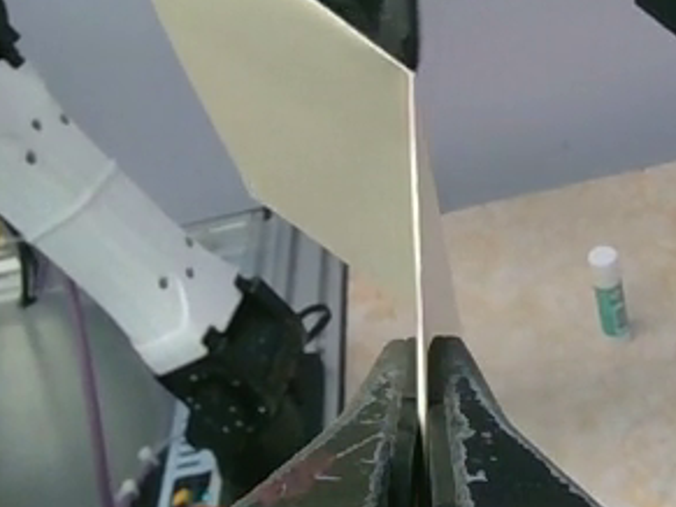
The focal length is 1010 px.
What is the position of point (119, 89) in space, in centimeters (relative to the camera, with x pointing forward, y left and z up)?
(88.5, 18.4, 14.1)

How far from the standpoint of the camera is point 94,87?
0.89 metres

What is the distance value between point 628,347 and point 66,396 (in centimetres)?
45.0

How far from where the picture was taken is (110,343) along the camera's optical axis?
0.88m

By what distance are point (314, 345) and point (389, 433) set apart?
0.71 meters

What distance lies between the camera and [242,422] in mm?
632

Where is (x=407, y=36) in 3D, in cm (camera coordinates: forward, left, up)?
(22.2, -1.6, 4.8)

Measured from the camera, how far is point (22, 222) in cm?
57.6

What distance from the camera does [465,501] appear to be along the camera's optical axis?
0.285 ft

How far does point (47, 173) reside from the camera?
562mm

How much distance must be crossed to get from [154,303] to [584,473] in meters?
0.29

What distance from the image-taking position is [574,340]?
725 millimetres

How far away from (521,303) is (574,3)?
10.15 inches

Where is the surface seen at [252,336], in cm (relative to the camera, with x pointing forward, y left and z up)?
(62.4, 5.0, -5.0)

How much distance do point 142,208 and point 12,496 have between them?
0.30m

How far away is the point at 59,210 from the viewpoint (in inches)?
22.45

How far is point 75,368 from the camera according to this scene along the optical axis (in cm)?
86.9

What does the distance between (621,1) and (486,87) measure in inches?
5.40
